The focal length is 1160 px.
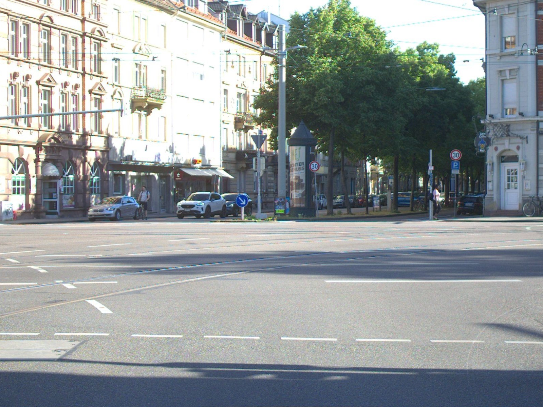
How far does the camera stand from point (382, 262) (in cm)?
2085

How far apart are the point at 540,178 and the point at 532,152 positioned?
1.36m

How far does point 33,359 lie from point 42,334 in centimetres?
149

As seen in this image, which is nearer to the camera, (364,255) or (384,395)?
(384,395)

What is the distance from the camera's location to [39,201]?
6721 cm

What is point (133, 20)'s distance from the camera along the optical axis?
78906mm

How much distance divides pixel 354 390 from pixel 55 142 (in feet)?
200

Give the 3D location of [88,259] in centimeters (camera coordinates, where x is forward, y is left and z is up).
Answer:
(2127, 333, -102)

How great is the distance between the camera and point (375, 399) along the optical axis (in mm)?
8095

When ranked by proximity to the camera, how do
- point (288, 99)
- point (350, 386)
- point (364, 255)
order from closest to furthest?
point (350, 386), point (364, 255), point (288, 99)

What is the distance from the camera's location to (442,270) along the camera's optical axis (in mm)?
19277

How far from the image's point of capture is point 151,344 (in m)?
10.5

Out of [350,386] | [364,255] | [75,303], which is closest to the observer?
[350,386]

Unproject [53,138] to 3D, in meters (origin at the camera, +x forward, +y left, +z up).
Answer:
(67.88, 12.72, 3.76)

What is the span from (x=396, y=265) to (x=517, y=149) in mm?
40440

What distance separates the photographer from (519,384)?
874 centimetres

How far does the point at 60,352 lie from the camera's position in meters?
9.82

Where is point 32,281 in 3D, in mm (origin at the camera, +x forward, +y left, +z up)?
(16769, 3436, -1114)

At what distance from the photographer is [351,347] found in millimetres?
10560

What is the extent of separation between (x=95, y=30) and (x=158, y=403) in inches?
2668

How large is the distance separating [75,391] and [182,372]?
1.10 metres

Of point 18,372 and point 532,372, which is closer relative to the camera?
point 18,372

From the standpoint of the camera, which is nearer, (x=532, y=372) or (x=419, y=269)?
(x=532, y=372)
